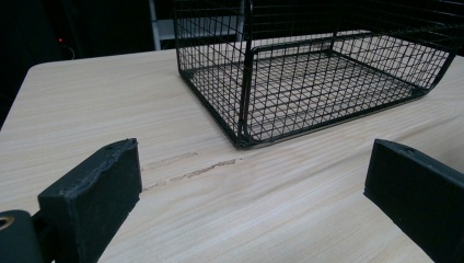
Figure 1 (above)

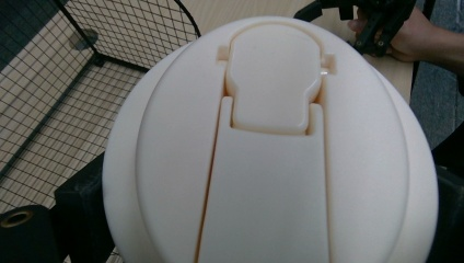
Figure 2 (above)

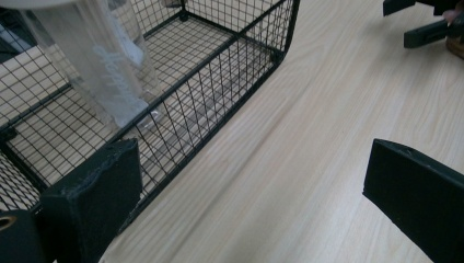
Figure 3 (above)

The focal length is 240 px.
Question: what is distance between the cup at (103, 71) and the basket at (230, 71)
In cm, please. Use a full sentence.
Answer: Taking depth into account, the cup at (103, 71) and the basket at (230, 71) are 17.3 cm apart.

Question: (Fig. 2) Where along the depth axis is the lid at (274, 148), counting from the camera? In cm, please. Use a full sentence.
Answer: The lid at (274, 148) sits 5.9 cm from the camera.

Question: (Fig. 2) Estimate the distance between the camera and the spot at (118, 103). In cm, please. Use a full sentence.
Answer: The spot at (118, 103) sits 34.8 cm from the camera.

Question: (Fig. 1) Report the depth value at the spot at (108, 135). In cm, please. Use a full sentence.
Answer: The camera depth at the spot at (108, 135) is 25.4 cm.

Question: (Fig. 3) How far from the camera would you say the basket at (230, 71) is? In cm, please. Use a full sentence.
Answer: From the lens, the basket at (230, 71) is about 32.8 cm away.

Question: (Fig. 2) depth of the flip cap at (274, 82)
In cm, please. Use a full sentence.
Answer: Seen from the camera, the flip cap at (274, 82) lies at a depth of 6.7 cm.

